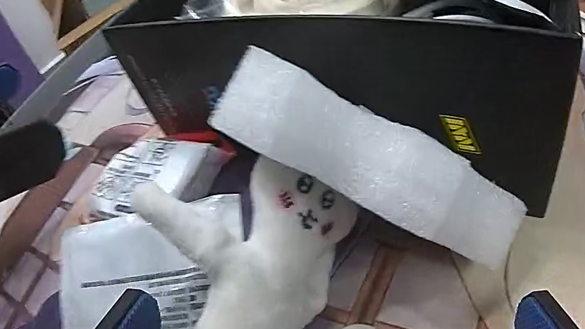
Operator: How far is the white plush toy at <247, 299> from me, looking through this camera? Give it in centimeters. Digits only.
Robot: 10.8
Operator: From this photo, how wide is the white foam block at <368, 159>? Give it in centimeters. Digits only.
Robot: 2.2
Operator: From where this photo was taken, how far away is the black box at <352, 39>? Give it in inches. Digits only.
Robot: 4.6
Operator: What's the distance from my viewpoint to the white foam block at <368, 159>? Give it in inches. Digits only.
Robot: 4.2
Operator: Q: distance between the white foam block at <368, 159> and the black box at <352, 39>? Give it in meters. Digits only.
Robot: 0.035
